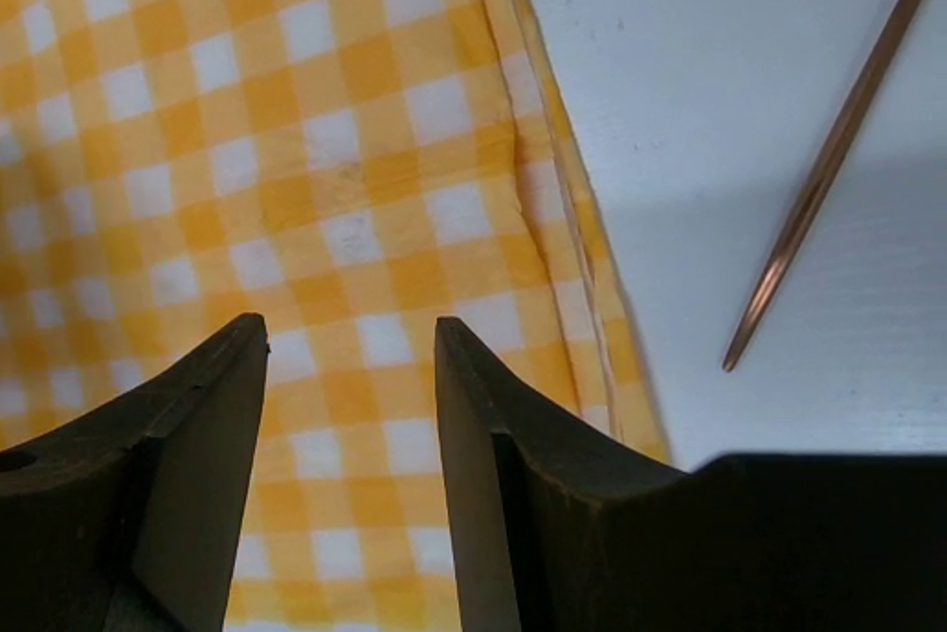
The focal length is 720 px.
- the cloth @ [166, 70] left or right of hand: left
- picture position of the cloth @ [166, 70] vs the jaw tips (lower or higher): higher
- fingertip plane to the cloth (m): 0.207
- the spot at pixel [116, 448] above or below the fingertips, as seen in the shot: below
